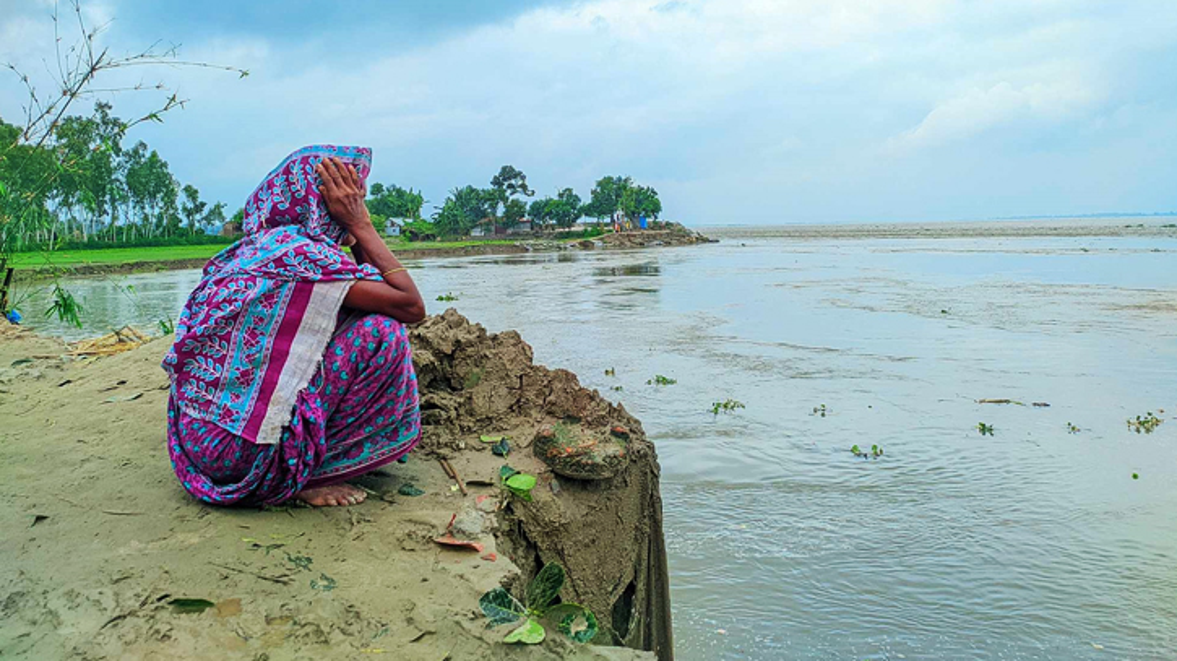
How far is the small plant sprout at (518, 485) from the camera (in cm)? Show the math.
Opposite edges: (499, 471), (536, 484)
Actual size ≈ 13.3 cm
Size in pixels = sqrt((536 - 499)^2 + (484 - 471)^2) = 39 px
Focal length ≈ 820 px
Distance = focal length * actual size / size in pixels = 820 * 13.3 / 39 = 279.6 cm
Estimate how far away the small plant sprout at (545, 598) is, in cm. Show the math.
Opposite edges: (481, 610), (591, 611)
Actual size ≈ 28.4 cm
Size in pixels = sqrt((591 - 481)^2 + (611 - 610)^2) = 110 px
Distance = focal length * actual size / size in pixels = 820 * 28.4 / 110 = 211.7 cm
